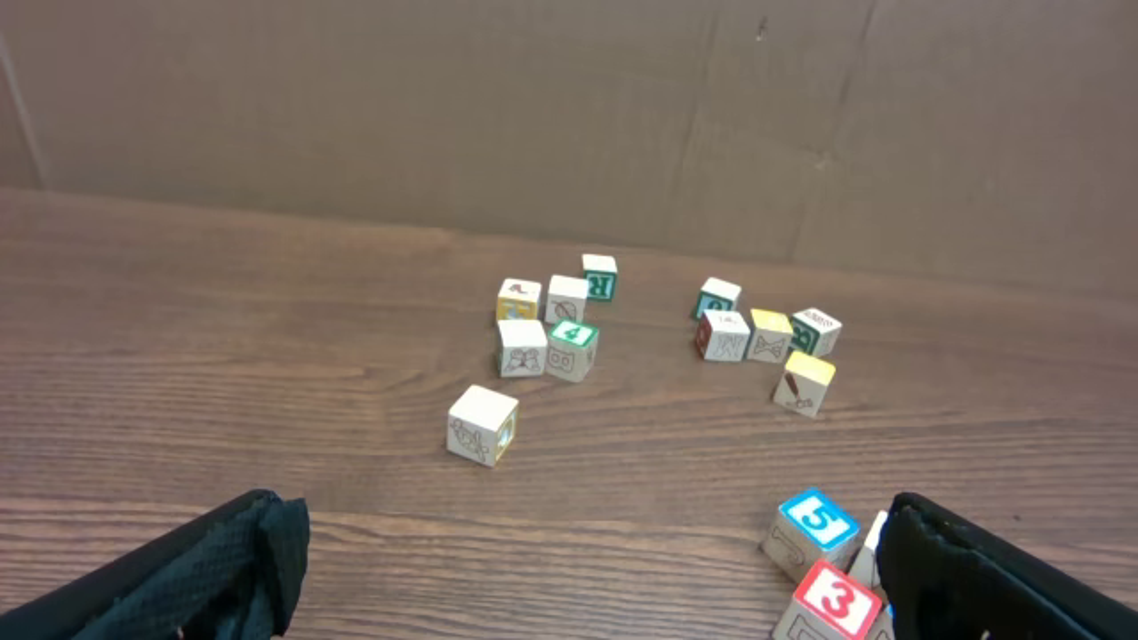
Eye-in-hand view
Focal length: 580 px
farther one between the cream violin cube @ (811,534) and the cream-white cube @ (523,340) - the cream-white cube
the cream violin cube @ (811,534) width, estimated - 4.0cm
true width of the cream-white cube @ (523,340) - 3.1cm
